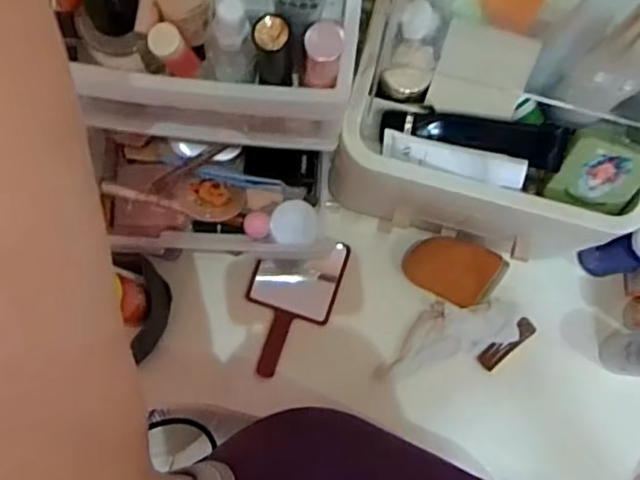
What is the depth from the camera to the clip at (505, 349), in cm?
59.6
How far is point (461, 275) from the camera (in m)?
0.580
